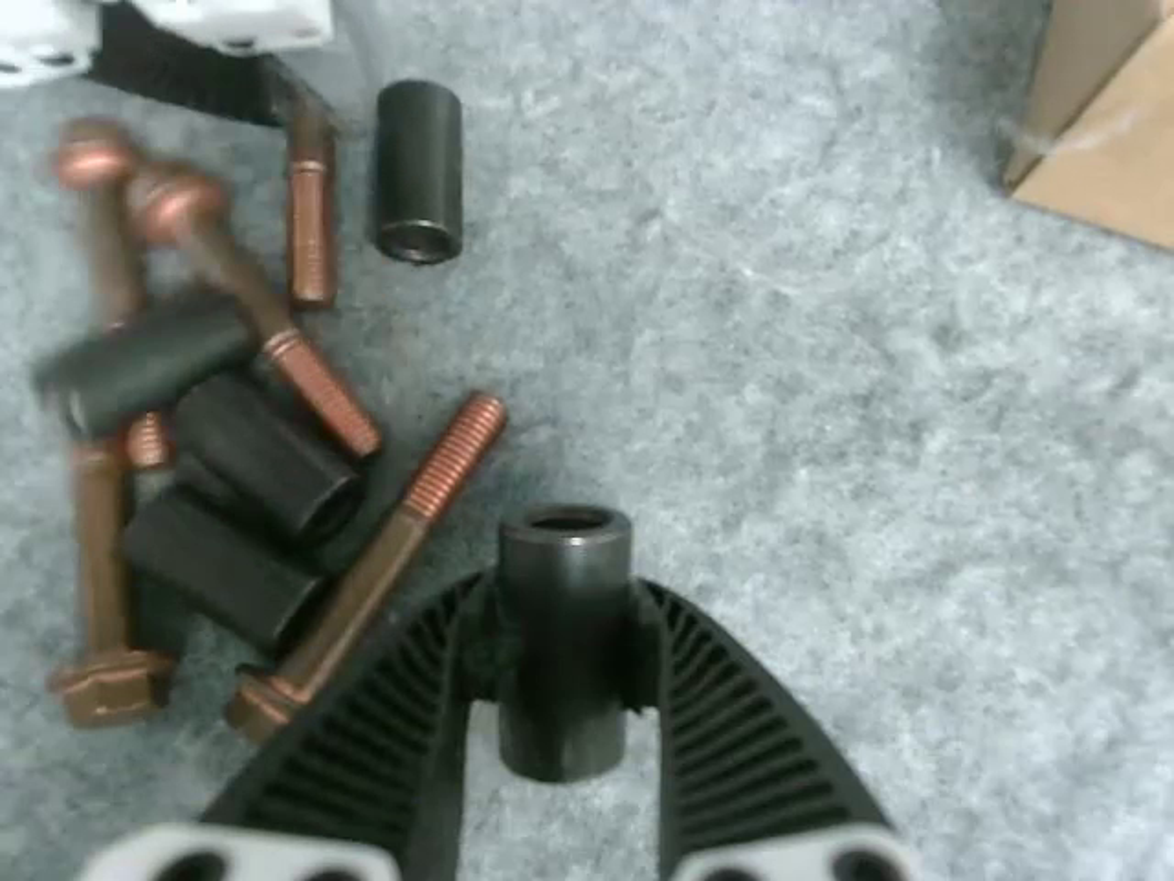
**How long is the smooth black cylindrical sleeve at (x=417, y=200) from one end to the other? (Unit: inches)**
1.5 in

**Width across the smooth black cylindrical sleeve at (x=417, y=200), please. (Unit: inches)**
0.7 in

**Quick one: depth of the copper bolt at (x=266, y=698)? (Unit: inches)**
5.5 in

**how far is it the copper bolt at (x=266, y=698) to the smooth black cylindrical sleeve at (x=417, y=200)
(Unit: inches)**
3.8 in

